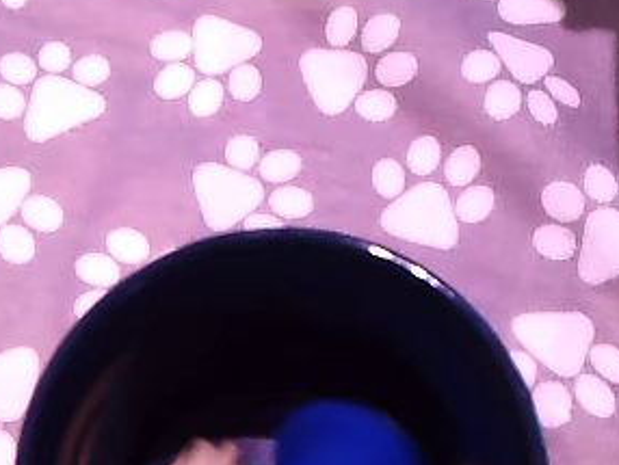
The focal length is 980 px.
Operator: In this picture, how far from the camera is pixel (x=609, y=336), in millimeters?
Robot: about 256 mm
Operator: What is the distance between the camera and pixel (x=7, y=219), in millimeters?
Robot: about 257 mm
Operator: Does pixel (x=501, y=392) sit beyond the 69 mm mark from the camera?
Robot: yes
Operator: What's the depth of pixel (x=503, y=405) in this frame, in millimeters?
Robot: about 161 mm
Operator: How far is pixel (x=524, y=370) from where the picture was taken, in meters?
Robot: about 0.251 m
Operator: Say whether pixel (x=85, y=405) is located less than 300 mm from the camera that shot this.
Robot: yes
